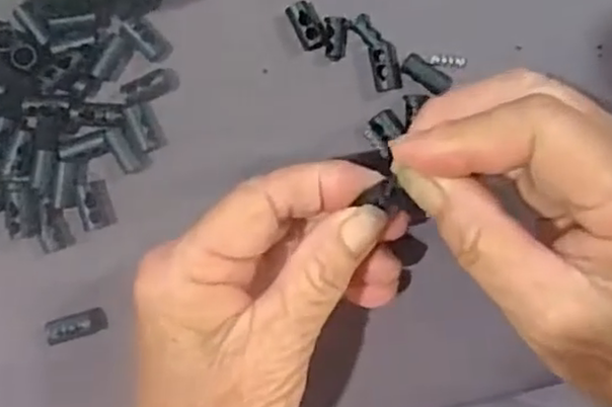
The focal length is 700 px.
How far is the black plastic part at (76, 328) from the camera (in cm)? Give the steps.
Opposite edges: (46, 335), (106, 317)
Actual size ≈ 2.4 cm
Apparent size = √((106 − 46)² + (335 − 317)²) = 63 px
Distance from the camera = focal length × actual size / apparent size = 700 × 2.4 / 63 = 26.7 cm
